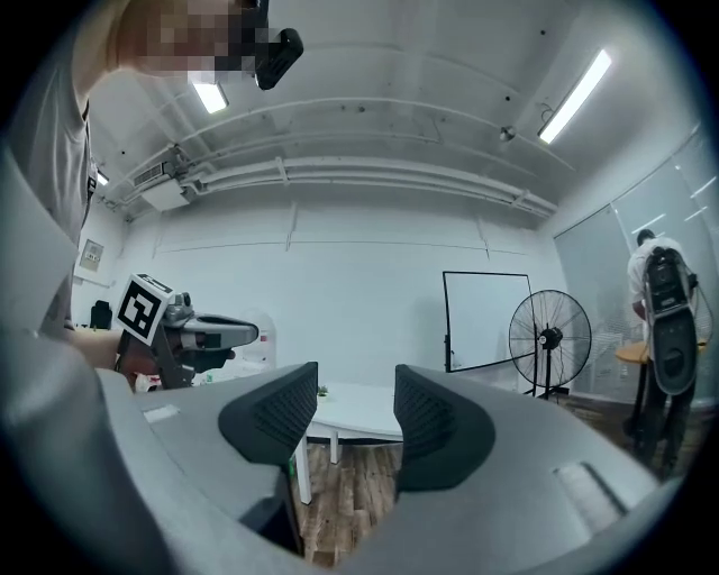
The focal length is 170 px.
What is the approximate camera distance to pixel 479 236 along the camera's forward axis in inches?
75.88

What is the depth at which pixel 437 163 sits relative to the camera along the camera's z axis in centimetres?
213.2

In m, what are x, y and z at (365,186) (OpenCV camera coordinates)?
(0.088, -1.303, 2.101)

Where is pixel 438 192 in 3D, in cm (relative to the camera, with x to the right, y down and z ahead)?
(112.7, -129.4, 211.0)

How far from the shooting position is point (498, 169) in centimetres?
193.1

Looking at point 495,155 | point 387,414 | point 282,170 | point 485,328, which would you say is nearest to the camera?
point 387,414

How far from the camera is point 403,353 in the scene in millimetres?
1564

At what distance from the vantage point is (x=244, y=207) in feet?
6.59

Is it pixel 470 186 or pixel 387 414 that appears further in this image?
pixel 470 186

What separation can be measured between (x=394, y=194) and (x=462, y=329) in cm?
179.7

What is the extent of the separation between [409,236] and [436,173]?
74.5 centimetres

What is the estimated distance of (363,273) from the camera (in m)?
1.77

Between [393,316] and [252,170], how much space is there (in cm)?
214.9

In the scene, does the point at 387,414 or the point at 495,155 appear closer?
the point at 387,414

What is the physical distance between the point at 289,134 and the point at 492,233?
9.460 feet

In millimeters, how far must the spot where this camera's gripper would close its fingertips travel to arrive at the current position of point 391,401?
1085

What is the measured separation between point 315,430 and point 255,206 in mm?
2804

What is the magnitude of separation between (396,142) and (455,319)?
230.1 centimetres

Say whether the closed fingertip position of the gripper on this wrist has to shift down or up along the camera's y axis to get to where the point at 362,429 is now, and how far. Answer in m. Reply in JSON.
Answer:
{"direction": "down", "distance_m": 0.621}

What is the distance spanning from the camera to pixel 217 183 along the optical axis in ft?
5.10

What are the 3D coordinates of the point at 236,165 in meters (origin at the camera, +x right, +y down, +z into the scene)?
(-1.801, -1.739, 1.869)

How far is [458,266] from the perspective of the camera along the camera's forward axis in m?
1.80

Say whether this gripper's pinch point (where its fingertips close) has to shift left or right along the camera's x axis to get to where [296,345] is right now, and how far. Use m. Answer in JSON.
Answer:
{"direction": "left", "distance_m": 0.619}

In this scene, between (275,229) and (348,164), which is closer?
(348,164)

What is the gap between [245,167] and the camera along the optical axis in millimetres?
1424

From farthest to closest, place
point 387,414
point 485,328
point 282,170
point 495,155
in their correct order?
1. point 495,155
2. point 282,170
3. point 485,328
4. point 387,414

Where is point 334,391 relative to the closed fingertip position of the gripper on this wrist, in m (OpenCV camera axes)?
(-0.172, 0.721, 0.988)
